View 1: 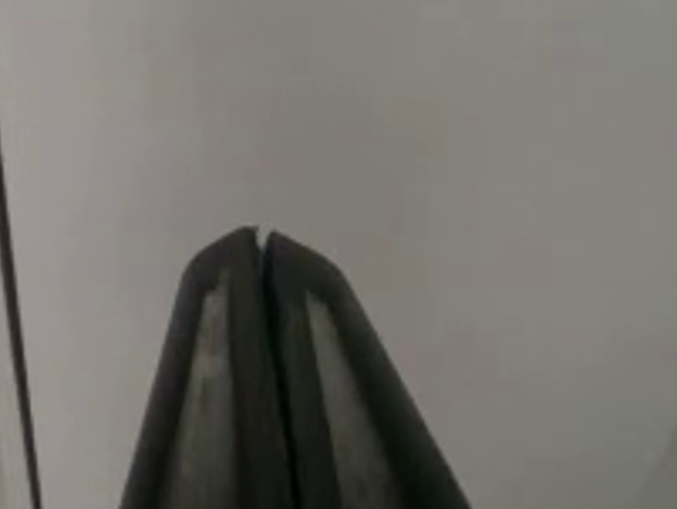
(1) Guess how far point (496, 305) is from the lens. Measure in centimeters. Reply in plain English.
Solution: About 33.5 centimetres from the camera.
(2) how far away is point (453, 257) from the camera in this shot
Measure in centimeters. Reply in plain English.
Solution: Somewhere near 31.7 centimetres.
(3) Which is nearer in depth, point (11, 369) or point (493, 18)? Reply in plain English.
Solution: The nearer one is point (493, 18).
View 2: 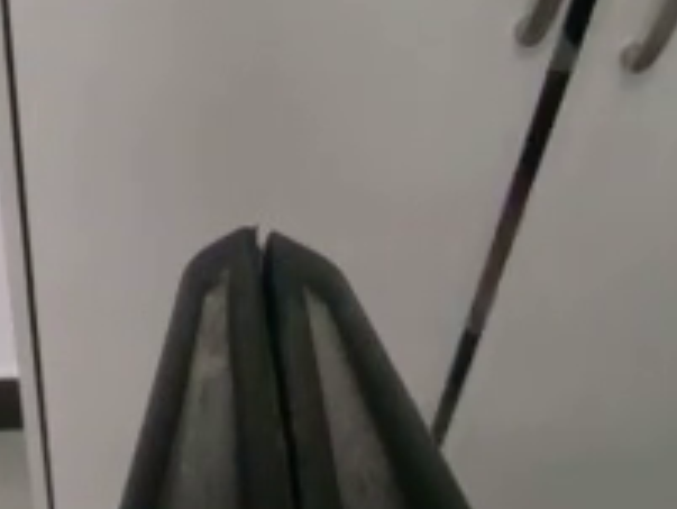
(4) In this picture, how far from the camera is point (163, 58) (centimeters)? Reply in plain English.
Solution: It's about 44.1 centimetres away.
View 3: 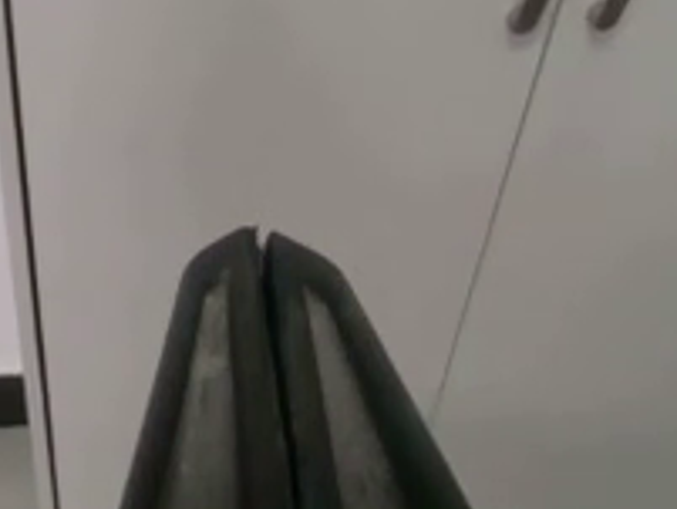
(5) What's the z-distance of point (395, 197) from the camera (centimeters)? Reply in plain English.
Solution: I'd estimate 53.8 centimetres.
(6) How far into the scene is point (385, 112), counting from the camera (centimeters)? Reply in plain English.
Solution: It's roughly 49.9 centimetres from the lens.
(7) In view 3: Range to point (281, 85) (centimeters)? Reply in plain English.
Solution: It's about 47.4 centimetres away.
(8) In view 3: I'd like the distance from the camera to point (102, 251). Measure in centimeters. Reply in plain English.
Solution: It's roughly 51.3 centimetres from the lens.
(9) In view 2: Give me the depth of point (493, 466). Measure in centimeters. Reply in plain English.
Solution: It's roughly 70.7 centimetres from the lens.
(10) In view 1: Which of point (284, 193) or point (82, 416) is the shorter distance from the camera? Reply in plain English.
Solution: I'd say point (284, 193).
